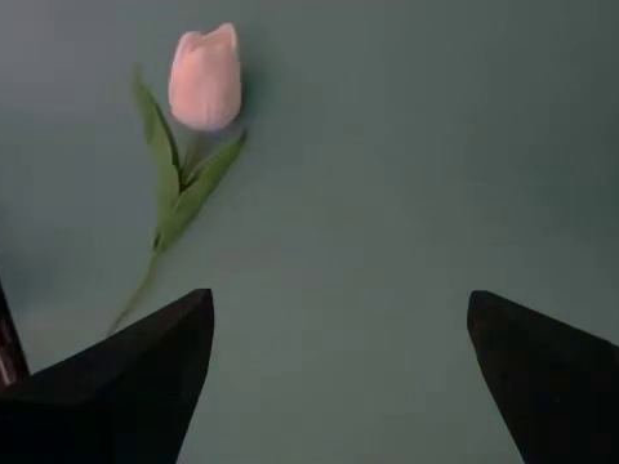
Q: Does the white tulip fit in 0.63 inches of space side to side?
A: no
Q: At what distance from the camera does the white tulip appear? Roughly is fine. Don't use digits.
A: seven inches
